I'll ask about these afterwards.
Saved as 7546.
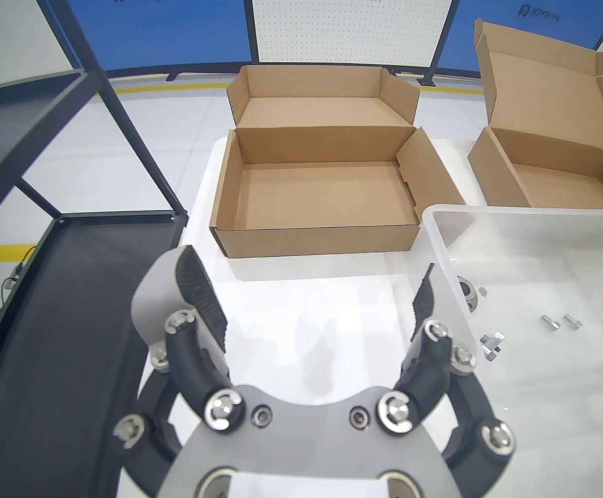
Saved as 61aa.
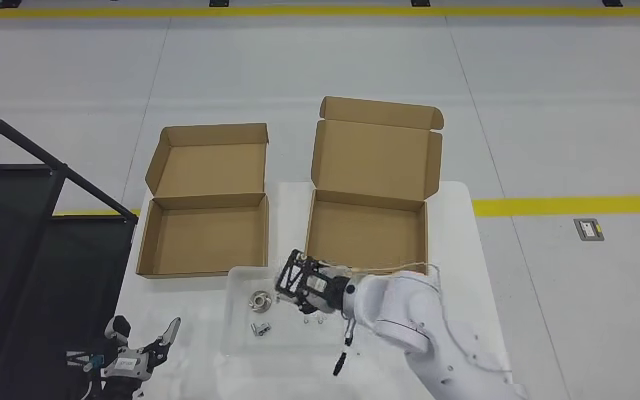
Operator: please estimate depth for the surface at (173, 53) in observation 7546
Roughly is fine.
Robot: Looks like 152 centimetres.
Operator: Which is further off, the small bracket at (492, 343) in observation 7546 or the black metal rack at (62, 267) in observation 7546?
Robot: The black metal rack, by depth.
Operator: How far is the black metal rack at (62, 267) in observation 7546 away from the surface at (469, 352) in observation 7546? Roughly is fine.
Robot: I'd say 70 centimetres.
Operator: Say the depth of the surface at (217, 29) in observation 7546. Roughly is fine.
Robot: Close to 144 centimetres.
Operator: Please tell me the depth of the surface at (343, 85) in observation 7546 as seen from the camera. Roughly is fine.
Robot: Its depth is about 52 centimetres.
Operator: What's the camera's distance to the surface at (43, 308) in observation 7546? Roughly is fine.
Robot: Its depth is about 42 centimetres.
